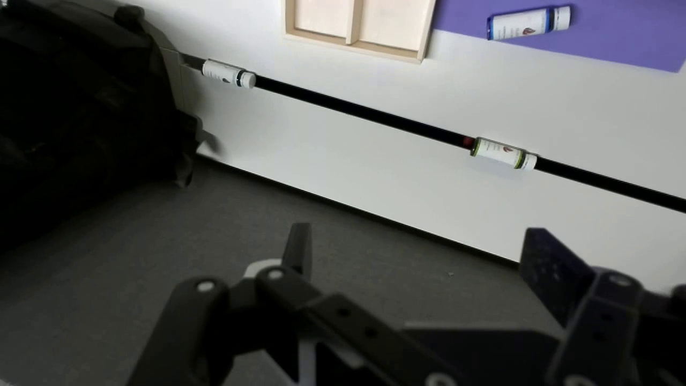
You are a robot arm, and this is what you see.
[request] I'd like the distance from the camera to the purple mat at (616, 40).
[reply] Approximately 40.8 cm
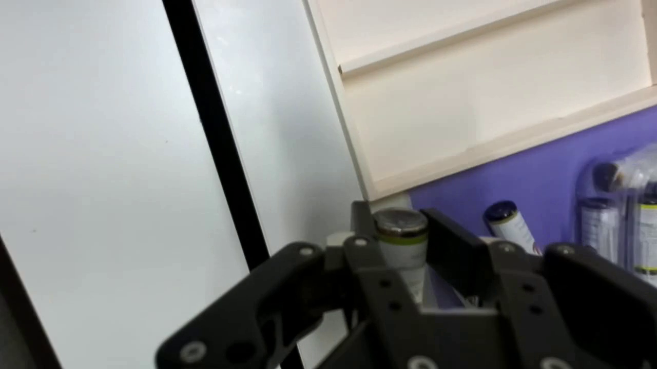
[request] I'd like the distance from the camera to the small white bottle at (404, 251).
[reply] Approximately 15.6 cm
